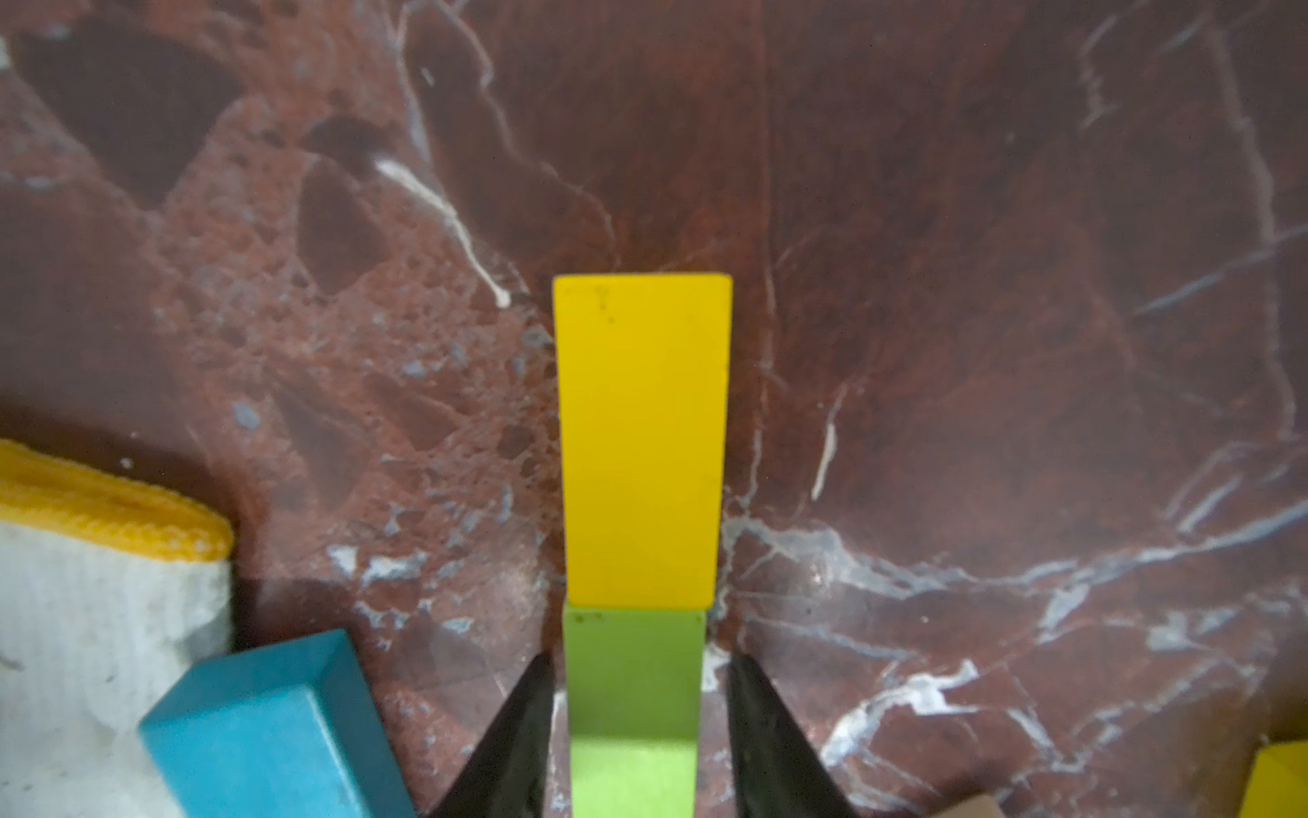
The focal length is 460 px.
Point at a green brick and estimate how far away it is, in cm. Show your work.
Position in the image: (633, 654)
Opposite edges: (568, 711), (698, 711)
Apparent span = 698 - 568 = 130 px
Real span: about 2.3 cm
Distance = focal length * real span / apparent span = 460 * 2.3 / 130 = 8.1 cm
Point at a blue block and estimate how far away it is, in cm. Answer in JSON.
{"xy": [266, 737], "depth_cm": 8.4}
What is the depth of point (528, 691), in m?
0.082
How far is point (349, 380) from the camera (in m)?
0.080
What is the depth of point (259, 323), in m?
0.078
